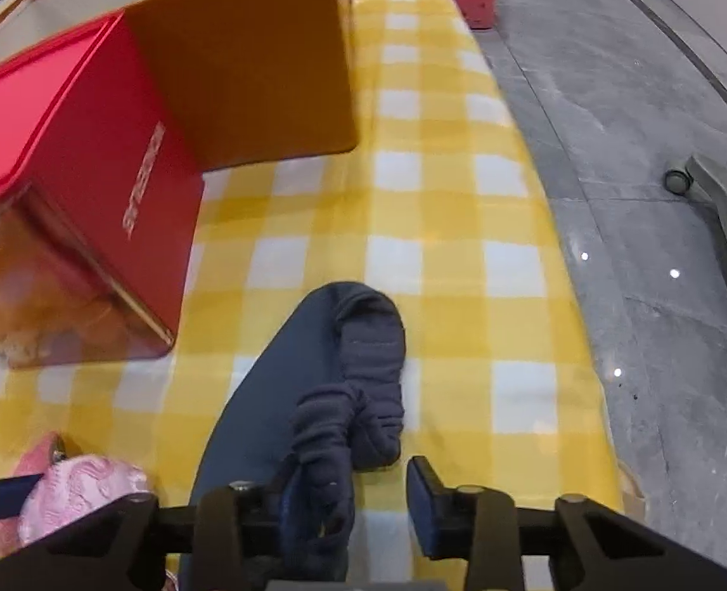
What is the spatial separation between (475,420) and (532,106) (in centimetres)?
88.9

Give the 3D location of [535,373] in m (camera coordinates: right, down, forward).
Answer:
(0.071, 0.031, 0.185)

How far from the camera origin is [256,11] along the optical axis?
18.1 cm

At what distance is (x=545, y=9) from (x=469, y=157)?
1266 millimetres

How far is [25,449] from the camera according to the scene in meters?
0.18

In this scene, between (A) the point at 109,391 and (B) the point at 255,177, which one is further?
(B) the point at 255,177

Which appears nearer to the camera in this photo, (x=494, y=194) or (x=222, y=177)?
(x=494, y=194)

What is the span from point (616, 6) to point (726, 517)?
1.48 meters

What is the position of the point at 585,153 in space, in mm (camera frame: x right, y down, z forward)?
(417, -280, 806)

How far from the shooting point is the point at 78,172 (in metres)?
0.14

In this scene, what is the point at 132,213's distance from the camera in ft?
0.59

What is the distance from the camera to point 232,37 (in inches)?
7.49

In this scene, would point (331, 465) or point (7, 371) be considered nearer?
point (331, 465)

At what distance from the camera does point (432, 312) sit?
203 millimetres

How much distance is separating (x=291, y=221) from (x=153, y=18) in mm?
125

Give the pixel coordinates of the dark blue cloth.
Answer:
(315,390)

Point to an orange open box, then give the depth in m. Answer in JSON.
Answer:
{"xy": [251, 66], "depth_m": 0.206}

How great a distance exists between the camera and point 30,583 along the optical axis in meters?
0.05

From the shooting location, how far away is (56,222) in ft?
0.43
